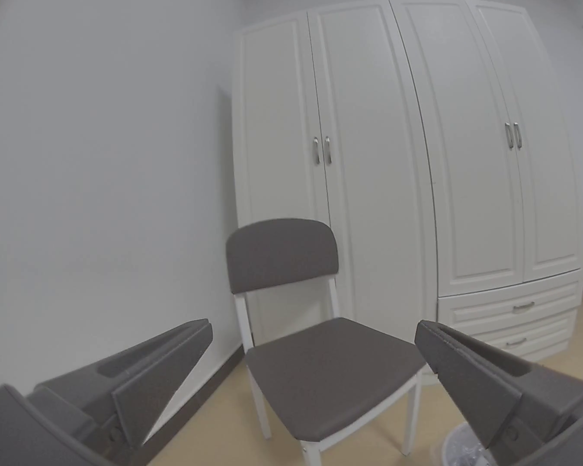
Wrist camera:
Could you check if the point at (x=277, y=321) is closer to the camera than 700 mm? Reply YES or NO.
NO.

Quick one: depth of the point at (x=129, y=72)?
From the lens, the point at (x=129, y=72) is about 610 mm away.

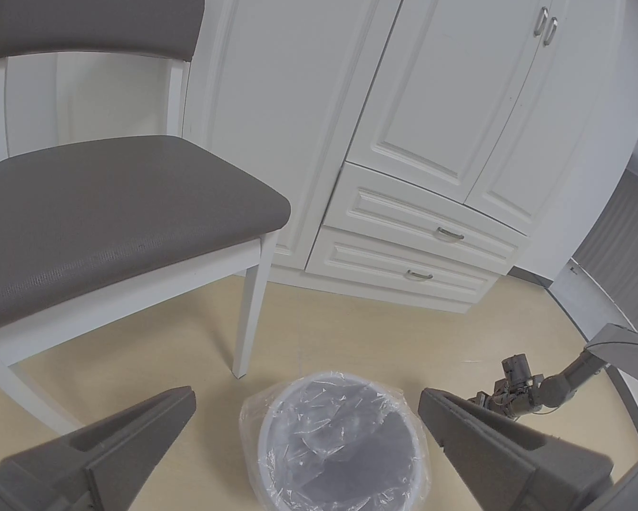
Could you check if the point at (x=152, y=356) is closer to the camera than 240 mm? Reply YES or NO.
NO.

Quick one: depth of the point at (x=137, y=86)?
From the lens, the point at (x=137, y=86) is about 417 mm away.

